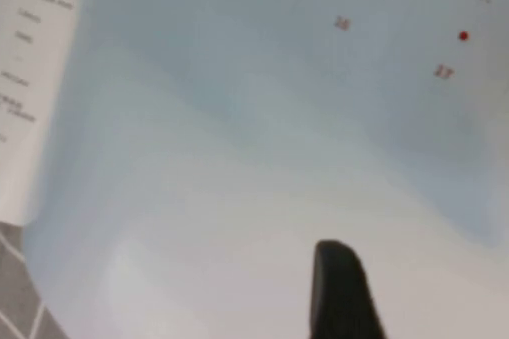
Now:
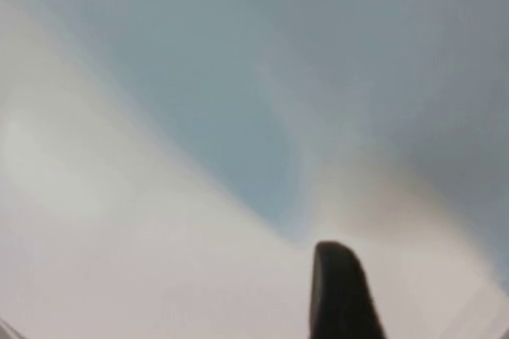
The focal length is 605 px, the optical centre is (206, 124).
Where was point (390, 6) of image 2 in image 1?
out of view
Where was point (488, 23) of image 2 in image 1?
out of view
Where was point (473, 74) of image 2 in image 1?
out of view
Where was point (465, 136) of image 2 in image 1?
out of view
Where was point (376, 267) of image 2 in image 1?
out of view
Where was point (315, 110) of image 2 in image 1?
out of view
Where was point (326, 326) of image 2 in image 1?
on the gripper
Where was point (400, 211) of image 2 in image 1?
out of view
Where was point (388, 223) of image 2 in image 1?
out of view
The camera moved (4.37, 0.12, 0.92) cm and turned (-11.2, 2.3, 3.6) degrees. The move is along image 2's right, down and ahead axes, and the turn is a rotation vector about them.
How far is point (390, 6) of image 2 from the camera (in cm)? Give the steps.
Match in image 1: out of view, so can't triangulate
Estimated depth ≈ 12.9 cm
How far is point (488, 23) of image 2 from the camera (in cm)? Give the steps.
Match in image 1: out of view, so can't triangulate
Estimated depth ≈ 12.2 cm
